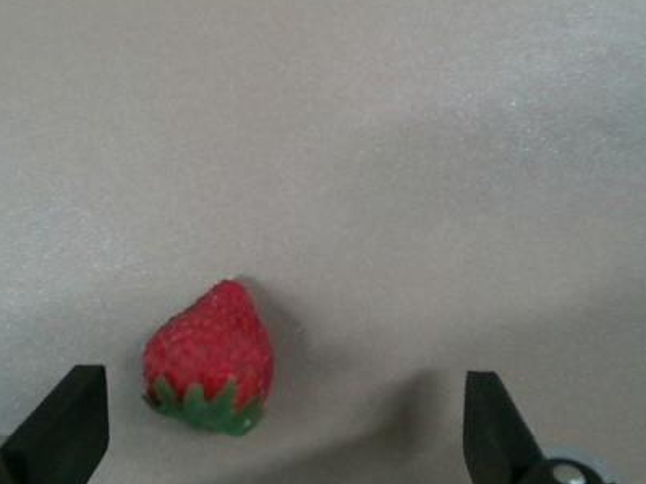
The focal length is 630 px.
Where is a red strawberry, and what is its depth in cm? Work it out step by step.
Location: (211, 356)
Edge pixels: (160, 412), (266, 331)
Size in pixels = √((266 - 160)² + (412 - 331)²) = 133 px
Actual size ≈ 3.0 cm
Depth = focal length · actual size / size in pixels = 630 · 3.0 / 133 = 14.2 cm
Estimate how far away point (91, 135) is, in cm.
17.3
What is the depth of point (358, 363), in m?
0.17
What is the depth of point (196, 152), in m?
0.17
